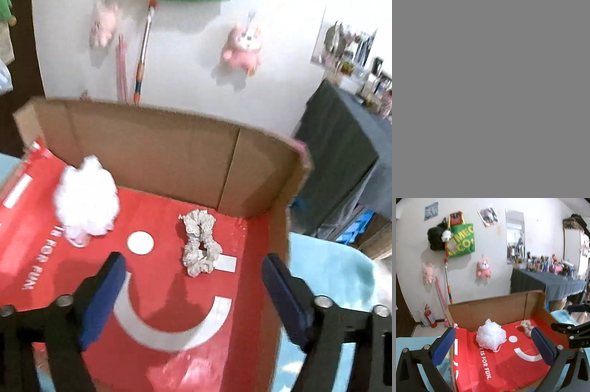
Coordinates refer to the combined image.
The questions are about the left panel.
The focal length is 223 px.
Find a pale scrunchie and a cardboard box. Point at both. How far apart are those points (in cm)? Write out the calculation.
Pale scrunchie: pixel (201, 242), depth: about 26.3 cm
Cardboard box: pixel (158, 148), depth: about 25.0 cm
Offset in the image plane: about 12.1 cm
Depth offset = 26.3 - 25.0 = 1.3 cm
Distance = sqrt(offset in the image plane^2 + depth offset^2) = sqrt(12.1^2 + 1.3^2) = 12.2 cm
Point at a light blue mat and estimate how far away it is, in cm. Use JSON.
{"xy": [334, 267], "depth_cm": 26.9}
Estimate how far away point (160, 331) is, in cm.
20.1
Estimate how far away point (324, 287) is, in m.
0.248
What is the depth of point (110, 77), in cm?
115.4
